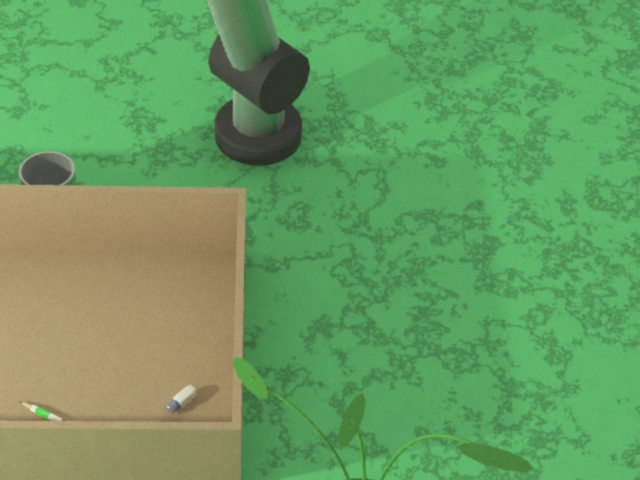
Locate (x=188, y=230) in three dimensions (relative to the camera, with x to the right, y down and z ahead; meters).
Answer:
(-0.182, -0.013, 1.966)

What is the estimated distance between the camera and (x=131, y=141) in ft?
7.063

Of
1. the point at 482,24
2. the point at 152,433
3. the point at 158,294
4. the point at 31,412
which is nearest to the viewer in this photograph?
the point at 152,433

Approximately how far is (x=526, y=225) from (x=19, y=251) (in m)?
0.725

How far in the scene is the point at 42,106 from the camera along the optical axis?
219.9 cm

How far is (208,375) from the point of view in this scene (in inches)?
72.75

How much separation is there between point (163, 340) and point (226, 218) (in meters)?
0.192

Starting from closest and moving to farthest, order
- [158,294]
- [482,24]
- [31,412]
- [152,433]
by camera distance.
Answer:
[152,433], [31,412], [158,294], [482,24]

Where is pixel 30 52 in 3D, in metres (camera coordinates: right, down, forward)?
(-0.466, -0.302, 2.287)

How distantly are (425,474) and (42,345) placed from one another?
0.530 meters

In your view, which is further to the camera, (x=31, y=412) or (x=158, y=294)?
(x=158, y=294)

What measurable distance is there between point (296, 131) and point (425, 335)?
405 millimetres

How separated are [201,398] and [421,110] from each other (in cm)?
65.4

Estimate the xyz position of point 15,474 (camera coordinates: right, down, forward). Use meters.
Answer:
(-0.365, 0.281, 1.704)

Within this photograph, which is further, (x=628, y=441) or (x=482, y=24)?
(x=482, y=24)

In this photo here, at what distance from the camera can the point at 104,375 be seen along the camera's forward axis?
6.040 ft

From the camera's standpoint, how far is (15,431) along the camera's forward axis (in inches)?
64.61

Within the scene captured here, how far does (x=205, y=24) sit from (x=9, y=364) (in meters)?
0.757

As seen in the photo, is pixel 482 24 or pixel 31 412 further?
pixel 482 24

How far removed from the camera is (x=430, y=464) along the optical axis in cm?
177.0

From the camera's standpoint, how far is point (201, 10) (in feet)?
7.811

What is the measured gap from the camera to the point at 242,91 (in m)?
2.043

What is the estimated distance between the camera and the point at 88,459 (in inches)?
66.33
